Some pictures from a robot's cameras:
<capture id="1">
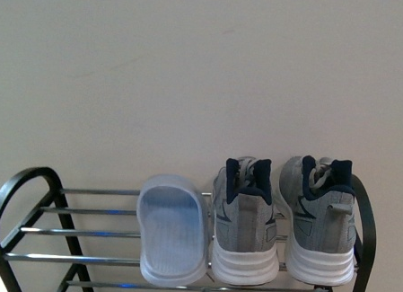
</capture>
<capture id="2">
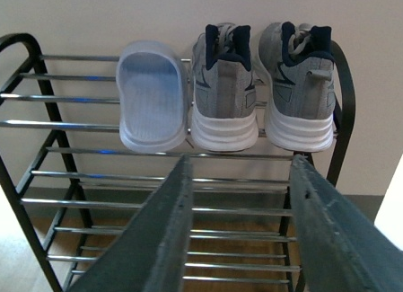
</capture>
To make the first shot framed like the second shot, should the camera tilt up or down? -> down
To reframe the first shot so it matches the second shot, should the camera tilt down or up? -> down
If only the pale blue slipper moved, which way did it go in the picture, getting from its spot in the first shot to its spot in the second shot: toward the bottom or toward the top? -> toward the top
